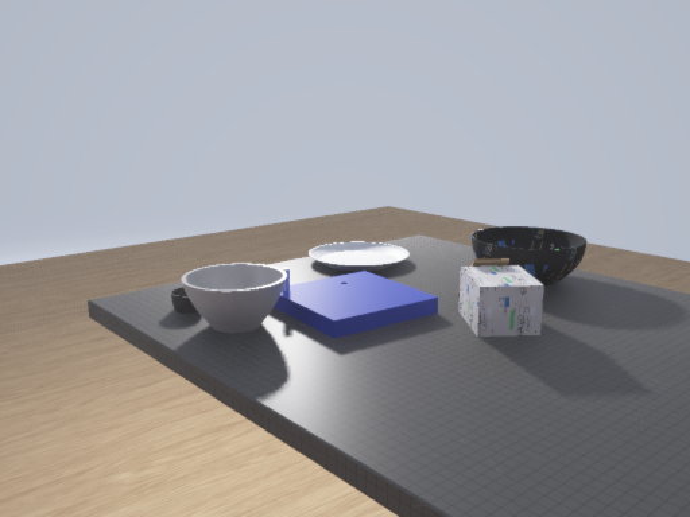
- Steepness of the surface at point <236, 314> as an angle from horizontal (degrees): 60
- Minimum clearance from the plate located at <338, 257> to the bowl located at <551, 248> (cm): 12.5
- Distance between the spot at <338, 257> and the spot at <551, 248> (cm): 39.1
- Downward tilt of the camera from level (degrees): 14
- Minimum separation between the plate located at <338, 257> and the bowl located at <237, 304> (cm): 23.6
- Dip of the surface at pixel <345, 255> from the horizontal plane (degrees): 2
